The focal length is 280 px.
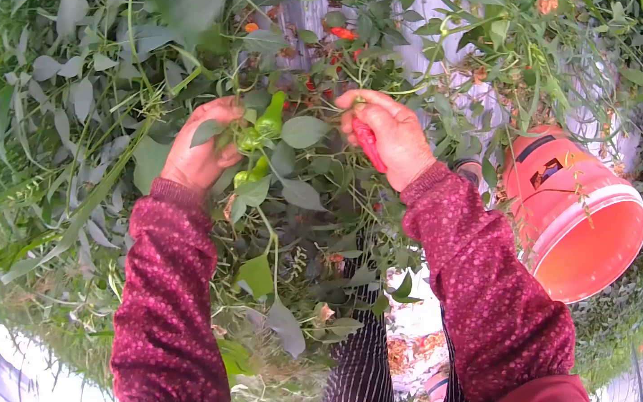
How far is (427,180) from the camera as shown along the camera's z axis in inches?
10.02

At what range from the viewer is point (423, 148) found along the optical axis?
0.844 ft

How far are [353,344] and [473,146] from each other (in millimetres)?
441

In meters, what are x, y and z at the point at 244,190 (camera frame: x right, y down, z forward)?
(-0.058, -0.008, 0.204)

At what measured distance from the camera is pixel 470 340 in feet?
0.674

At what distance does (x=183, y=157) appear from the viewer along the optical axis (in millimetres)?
261

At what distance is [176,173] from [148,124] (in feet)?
0.252

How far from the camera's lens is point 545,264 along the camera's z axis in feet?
1.463

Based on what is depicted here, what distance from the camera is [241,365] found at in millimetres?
422

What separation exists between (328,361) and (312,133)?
0.372 meters

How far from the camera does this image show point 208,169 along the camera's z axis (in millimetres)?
296

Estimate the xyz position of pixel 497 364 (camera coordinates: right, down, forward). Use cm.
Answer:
(15.0, 14.7, 17.4)

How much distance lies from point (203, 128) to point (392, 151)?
0.187 meters

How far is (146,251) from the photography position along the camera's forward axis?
23.1cm

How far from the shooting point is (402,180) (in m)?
0.277

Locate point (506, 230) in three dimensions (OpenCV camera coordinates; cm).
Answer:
(18.3, 3.2, 23.1)

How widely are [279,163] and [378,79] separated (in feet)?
0.868
